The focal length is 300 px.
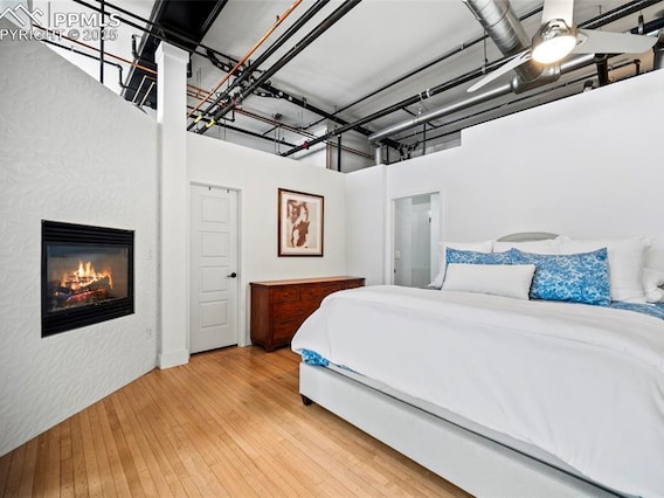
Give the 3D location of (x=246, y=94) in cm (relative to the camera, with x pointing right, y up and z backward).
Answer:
(-100, 183, -360)

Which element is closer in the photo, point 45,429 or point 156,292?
point 45,429

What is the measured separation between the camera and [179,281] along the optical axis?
11.2 feet

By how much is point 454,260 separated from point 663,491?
219 centimetres

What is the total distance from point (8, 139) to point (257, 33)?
94.7 inches

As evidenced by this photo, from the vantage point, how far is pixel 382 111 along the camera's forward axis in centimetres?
403

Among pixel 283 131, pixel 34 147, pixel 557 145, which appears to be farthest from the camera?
pixel 283 131

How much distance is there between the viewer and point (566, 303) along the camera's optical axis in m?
2.05

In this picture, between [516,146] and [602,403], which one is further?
[516,146]

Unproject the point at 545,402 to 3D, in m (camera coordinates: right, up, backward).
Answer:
(0.88, -0.63, -1.17)

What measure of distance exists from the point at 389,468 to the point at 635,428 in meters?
1.19

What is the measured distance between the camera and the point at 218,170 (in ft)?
12.7

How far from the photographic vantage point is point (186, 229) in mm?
3506

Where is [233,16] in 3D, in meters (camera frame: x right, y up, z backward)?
(-0.96, 2.29, -3.00)

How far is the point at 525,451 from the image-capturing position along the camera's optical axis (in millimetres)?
1265

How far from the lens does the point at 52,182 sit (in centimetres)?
226

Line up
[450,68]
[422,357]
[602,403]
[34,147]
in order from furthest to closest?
[450,68], [34,147], [422,357], [602,403]

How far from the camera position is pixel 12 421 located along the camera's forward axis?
1.99 metres

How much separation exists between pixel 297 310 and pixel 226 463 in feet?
7.52

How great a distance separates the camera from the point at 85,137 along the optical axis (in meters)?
2.51

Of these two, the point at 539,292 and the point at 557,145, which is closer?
the point at 539,292

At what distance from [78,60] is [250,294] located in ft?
11.2

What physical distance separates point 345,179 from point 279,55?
2175 mm
